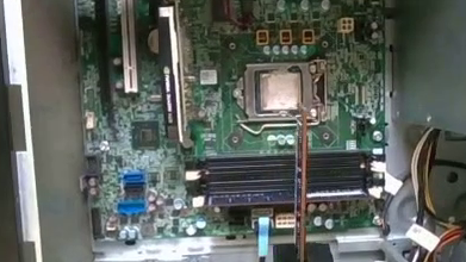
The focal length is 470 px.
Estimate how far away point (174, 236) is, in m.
0.393
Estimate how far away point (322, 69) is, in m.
0.381
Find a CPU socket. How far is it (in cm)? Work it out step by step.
Position in the image: (275, 89)
Endpoints: (238, 90), (324, 90)
Span in pixels = 324 - 238 = 86 px
Real span ~ 7.0 cm
Distance = focal length * real span / span in pixels = 470 * 7.0 / 86 = 38.3 cm
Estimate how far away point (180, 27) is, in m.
0.310
